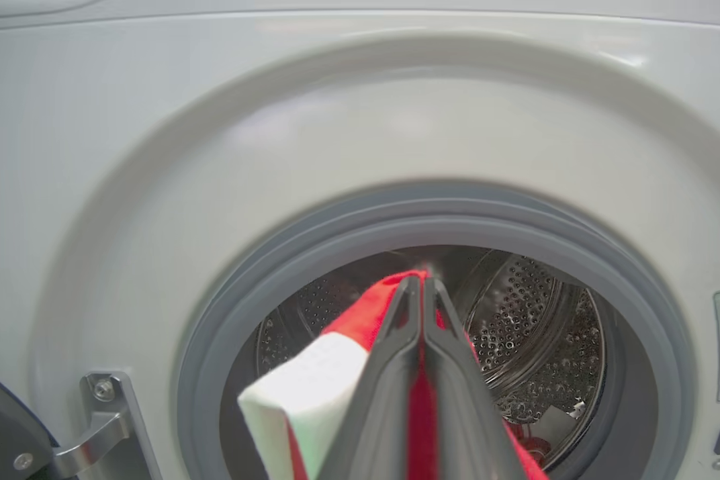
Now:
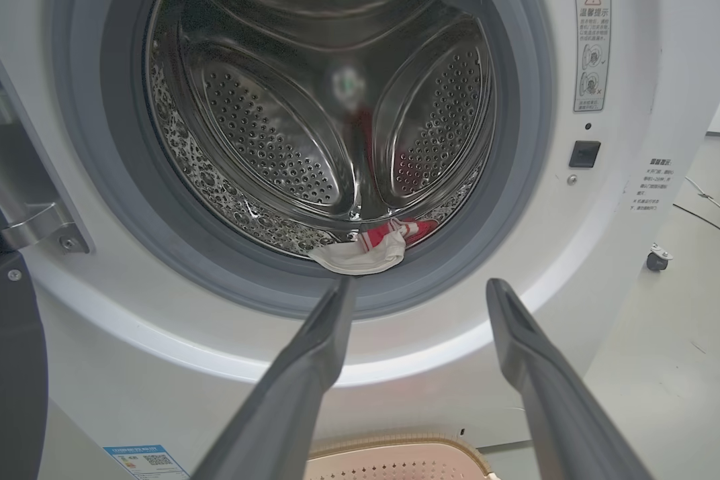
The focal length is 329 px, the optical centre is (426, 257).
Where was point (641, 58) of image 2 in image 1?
out of view
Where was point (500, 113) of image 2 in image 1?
[627, 401]
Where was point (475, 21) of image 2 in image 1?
[593, 311]
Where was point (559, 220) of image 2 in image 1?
out of view
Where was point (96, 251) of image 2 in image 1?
out of view
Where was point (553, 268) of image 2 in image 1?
out of view
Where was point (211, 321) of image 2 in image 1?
out of view
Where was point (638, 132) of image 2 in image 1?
out of view
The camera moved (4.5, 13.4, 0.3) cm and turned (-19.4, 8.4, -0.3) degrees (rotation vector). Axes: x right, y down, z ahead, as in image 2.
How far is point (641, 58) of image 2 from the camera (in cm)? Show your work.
Match in image 1: out of view, so can't triangulate
Depth ≈ 23.1 cm
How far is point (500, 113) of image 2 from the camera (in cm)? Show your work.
Match in image 1: (627, 401)
Lens distortion: small
Corrected for the turn = (627, 401) rotated by (19.4, -8.4, 0.3) degrees = (553, 277)
Parallax in y = 277 - 113 = 164 px
Pixels from centre = 277 - 257 = 20 px
Depth = (focal length · move down - pixels from centre · move ahead) / parallax = (329 · 13.4 - 20 · 0.3) / 164 = (4408.6 - 6) / 164 = 4402.6 / 164 = 26.8 cm
